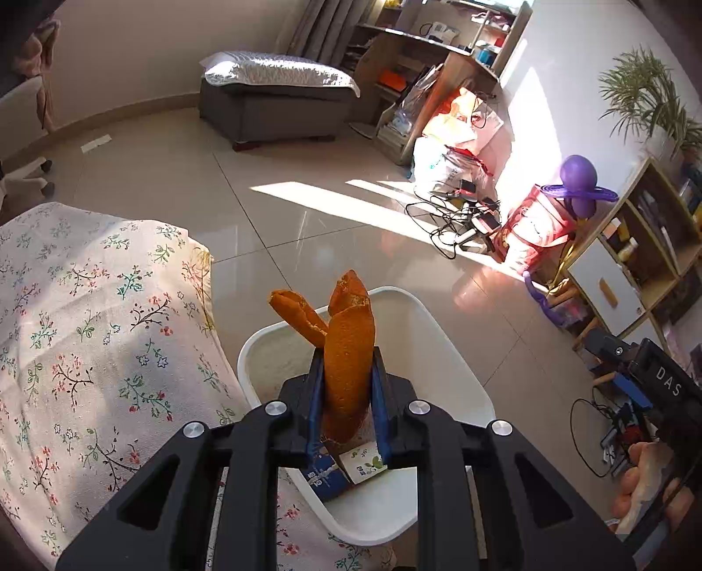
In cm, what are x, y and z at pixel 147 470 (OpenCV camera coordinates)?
(-5.1, 4.6, 4.4)

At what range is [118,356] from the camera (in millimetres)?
160

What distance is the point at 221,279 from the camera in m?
0.556

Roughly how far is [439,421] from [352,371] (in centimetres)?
4.1

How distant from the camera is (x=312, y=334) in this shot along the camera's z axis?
11.6 cm

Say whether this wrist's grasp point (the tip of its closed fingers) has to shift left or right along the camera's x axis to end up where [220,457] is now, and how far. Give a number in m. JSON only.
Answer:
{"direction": "left", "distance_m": 0.036}

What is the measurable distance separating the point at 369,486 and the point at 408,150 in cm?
135.3

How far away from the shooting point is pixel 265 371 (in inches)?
9.50

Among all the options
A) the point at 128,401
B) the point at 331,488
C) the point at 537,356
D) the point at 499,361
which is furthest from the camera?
the point at 537,356

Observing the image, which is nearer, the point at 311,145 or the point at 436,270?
the point at 436,270

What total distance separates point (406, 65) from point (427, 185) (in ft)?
2.995

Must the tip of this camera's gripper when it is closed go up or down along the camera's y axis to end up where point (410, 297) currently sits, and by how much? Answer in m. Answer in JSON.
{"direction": "up", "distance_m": 0.028}

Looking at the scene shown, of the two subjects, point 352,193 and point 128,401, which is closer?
point 128,401

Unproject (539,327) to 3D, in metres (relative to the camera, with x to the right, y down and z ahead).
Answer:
(0.737, 0.138, 0.832)

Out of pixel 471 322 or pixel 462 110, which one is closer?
pixel 471 322

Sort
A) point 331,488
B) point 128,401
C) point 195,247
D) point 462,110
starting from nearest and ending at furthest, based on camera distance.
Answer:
1. point 128,401
2. point 331,488
3. point 195,247
4. point 462,110

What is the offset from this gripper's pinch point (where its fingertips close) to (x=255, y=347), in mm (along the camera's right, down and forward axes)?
(-79, 14, 95)

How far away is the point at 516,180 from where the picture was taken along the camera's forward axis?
41.17 inches

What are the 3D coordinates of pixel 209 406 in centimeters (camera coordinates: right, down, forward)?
(-10.2, 8.7, 17.1)

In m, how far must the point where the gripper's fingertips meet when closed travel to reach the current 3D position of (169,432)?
0.147

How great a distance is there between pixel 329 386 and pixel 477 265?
3.180ft

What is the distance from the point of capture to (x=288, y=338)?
254mm

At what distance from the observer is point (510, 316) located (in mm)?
804

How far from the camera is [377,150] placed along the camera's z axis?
131.5 cm

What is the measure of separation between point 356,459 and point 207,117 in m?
1.423

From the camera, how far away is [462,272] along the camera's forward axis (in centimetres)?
85.7
